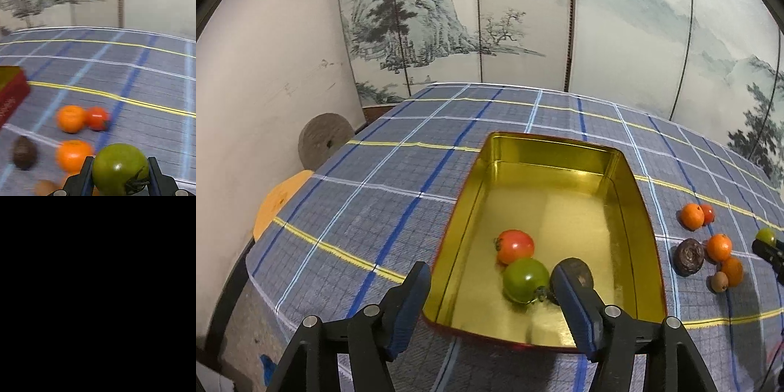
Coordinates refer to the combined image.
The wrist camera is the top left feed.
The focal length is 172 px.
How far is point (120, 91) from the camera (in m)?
0.284
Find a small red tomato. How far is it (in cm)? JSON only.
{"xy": [97, 118], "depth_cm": 21.1}
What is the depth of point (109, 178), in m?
0.095
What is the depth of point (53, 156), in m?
0.199
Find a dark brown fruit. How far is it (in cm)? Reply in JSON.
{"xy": [24, 152], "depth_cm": 17.3}
